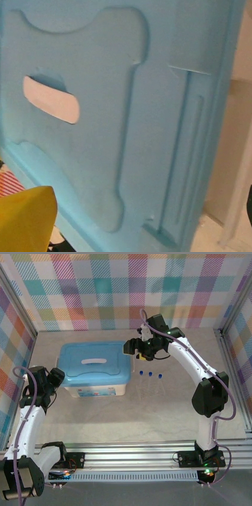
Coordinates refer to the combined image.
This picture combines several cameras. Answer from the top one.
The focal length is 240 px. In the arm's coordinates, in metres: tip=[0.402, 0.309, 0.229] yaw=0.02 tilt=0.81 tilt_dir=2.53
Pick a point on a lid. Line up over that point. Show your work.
Lid: pixel (109, 84)
Spot straight below the gripper: (201, 174)
Error right in the image ~ -0.065 m
Error up in the image ~ 0.051 m
Image right, in the arm's axes = (cos(yaw), sin(yaw)) = (cos(0.02), sin(0.02)) = (1.000, 0.020)
Image up, in the arm's axes = (-sin(yaw), cos(yaw)) = (-0.020, 1.000)
Move = error right * image right + error up * image up = -0.065 * (1.000, 0.020) + 0.051 * (-0.020, 1.000) = (-0.066, 0.050) m
Target = tip + move = (0.402, 0.309) + (-0.066, 0.050) = (0.336, 0.359) m
Distance to move = sqrt((-0.066)**2 + 0.050**2) = 0.083 m
Lined up to begin with (within 0.02 m)? 0.083 >= 0.02, so no
